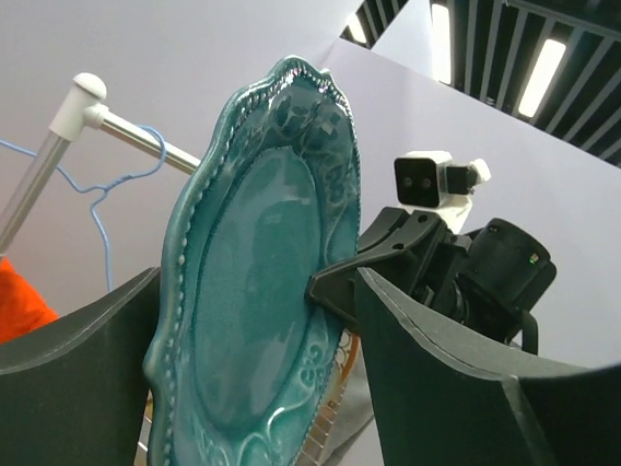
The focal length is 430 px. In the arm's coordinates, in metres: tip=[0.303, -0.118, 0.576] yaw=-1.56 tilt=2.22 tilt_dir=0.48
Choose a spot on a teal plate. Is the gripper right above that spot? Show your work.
Teal plate: at (267, 213)
Where the gripper would land: (205, 369)
Gap right in the picture ≈ -0.008 m, ignoring height (the point only appears right of the landing spot because of the viewpoint)
Gap up in the picture ≈ 0.053 m
Picture right, in the arm's axes = (cos(yaw), sin(yaw)) = (cos(-1.56), sin(-1.56)) = (0.011, -1.000)
Picture up, in the arm's axes = (-sin(yaw), cos(yaw)) = (1.000, 0.011)
Move = gap right × picture right + gap up × picture up = -0.008 × (0.011, -1.000) + 0.053 × (1.000, 0.011) = (0.053, 0.009) m
Goal = tip + move = (0.303, -0.118) + (0.053, 0.009) = (0.356, -0.109) m
Length of the move = √(0.053² + 0.009²) = 0.054 m
Lined up (within 0.02 m)? 0.054 ≥ 0.02, so no
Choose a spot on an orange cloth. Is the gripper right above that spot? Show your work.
Orange cloth: at (9, 311)
Where the gripper would land: (205, 369)
Gap right in the picture ≈ -0.192 m
Gap up in the picture ≈ 0.296 m
Picture right, in the arm's axes = (cos(yaw), sin(yaw)) = (cos(-1.56), sin(-1.56)) = (0.011, -1.000)
Picture up, in the arm's axes = (-sin(yaw), cos(yaw)) = (1.000, 0.011)
Move = gap right × picture right + gap up × picture up = -0.192 × (0.011, -1.000) + 0.296 × (1.000, 0.011) = (0.294, 0.195) m
Goal = tip + move = (0.303, -0.118) + (0.294, 0.195) = (0.597, 0.077) m
Length of the move = √(0.294² + 0.195²) = 0.353 m
Lined up (within 0.02 m)? 0.353 ≥ 0.02, so no
